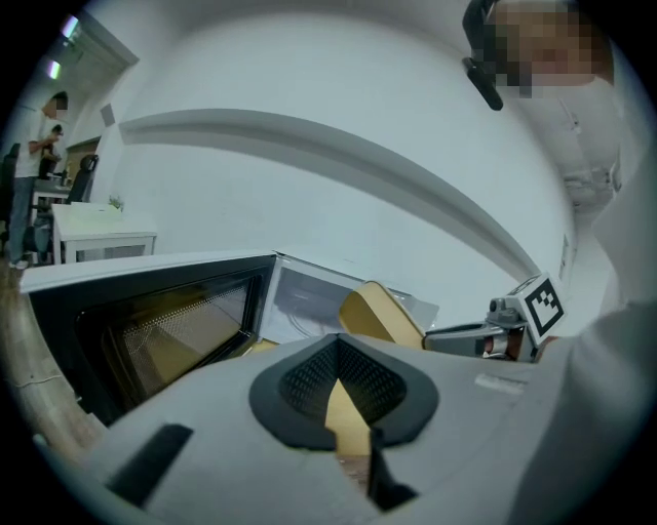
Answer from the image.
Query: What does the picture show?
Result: A wide-angle view from a gripper in a white room, facing a microwave-like appliance with its dark door open and a tan object beside it.
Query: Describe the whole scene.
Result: A gripper with dark, textured fingers is in the foreground, near a white appliance with an open dark door, a tan object and a device bearing a black-and-white square marker. A person with a blurred face and a dark band on their head is at the upper right. In the background are white walls, a white table, a dark chair and people standing on the left.
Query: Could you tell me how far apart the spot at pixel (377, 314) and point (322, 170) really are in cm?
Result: 68.7 cm
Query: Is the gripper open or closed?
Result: It looks partly open.
